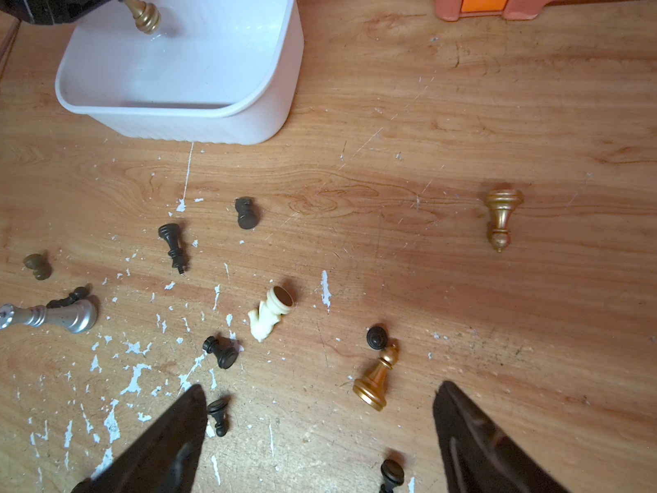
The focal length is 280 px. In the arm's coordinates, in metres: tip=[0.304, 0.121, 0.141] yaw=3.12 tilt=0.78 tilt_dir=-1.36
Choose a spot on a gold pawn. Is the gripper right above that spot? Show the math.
Gold pawn: at (502, 201)
Spot straight below the gripper: (361, 359)
Offset right in the image ~ 0.108 m
Offset up in the image ~ 0.105 m
Image right, in the arm's axes = (cos(yaw), sin(yaw)) = (cos(3.12), sin(3.12)) = (-1.000, 0.022)
Image up, in the arm's axes = (-sin(yaw), cos(yaw)) = (-0.022, -1.000)
Move = offset right * image right + offset up * image up = 0.108 * (-1.000, 0.022) + 0.105 * (-0.022, -1.000) = (-0.110, -0.103) m
New position = tip + move = (0.304, 0.121) + (-0.110, -0.103) = (0.194, 0.018) m
Length of the move = sqrt((-0.110)**2 + (-0.103)**2) = 0.151 m
Lined up (within 0.02 m)? 0.151 >= 0.02, so no
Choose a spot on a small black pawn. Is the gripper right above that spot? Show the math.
Small black pawn: at (226, 355)
Spot straight below the gripper: (361, 359)
Offset right in the image ~ -0.109 m
Offset up in the image ~ 0.002 m
Image right, in the arm's axes = (cos(yaw), sin(yaw)) = (cos(3.12), sin(3.12)) = (-1.000, 0.022)
Image up, in the arm's axes = (-sin(yaw), cos(yaw)) = (-0.022, -1.000)
Move = offset right * image right + offset up * image up = -0.109 * (-1.000, 0.022) + 0.002 * (-0.022, -1.000) = (0.109, -0.004) m
New position = tip + move = (0.304, 0.121) + (0.109, -0.004) = (0.413, 0.117) m
Length of the move = sqrt(0.109**2 + (-0.004)**2) = 0.109 m
Lined up (within 0.02 m)? 0.109 >= 0.02, so no
